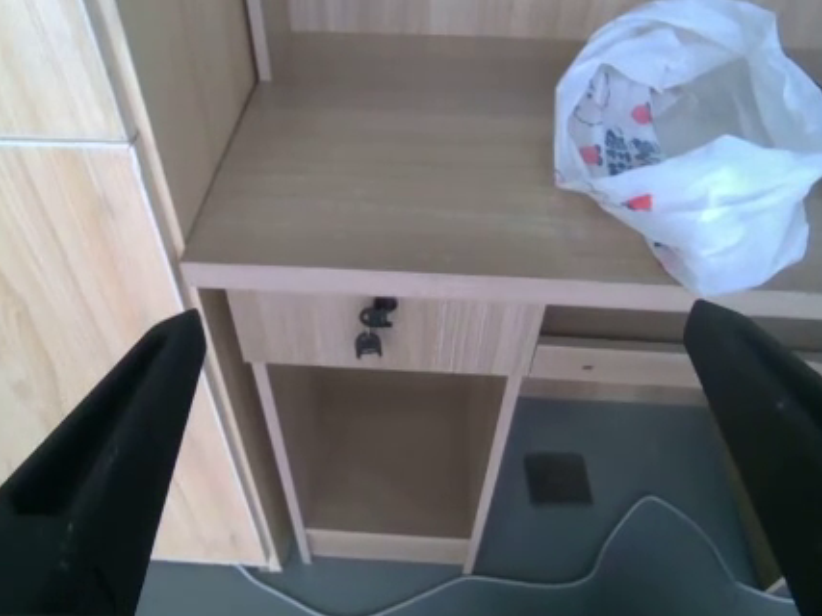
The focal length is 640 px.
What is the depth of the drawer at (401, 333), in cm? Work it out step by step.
True span ≈ 26.7 cm
Edges: (238, 326), (534, 340)
Span in the image = √((534 − 238)² + (340 − 326)²) = 296 px
Distance from the camera = focal length × true span ÷ span in the image = 640 × 26.7 ÷ 296 = 57.7 cm
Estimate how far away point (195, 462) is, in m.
0.72
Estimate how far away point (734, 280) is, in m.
0.48
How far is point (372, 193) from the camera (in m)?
0.57
